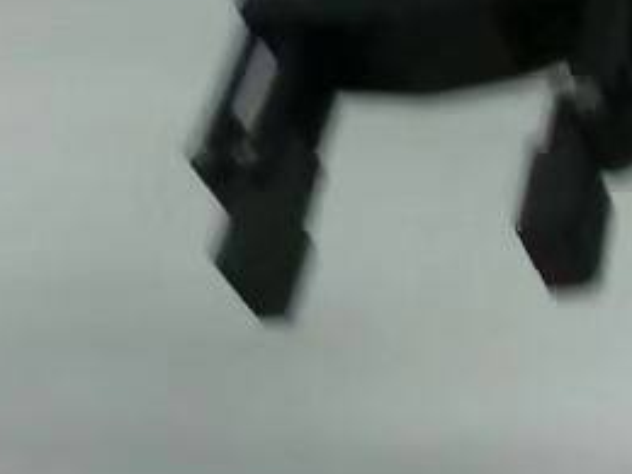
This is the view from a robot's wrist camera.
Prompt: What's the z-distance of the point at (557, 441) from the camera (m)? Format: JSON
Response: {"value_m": 0.462}

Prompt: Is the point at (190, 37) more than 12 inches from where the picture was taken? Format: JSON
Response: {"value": true}

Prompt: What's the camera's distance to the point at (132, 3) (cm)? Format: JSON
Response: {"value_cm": 80.2}

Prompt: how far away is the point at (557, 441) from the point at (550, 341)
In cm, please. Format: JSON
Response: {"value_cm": 5.4}

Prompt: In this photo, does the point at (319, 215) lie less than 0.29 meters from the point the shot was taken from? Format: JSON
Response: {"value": false}

